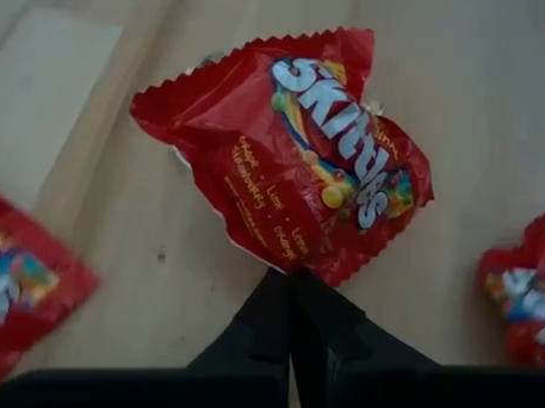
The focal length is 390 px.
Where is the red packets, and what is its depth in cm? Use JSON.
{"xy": [303, 150], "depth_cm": 9.6}
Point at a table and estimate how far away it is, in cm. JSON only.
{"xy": [507, 107], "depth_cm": 16.6}
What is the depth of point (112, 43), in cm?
16.0
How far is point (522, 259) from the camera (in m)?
0.120
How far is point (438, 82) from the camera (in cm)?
16.8
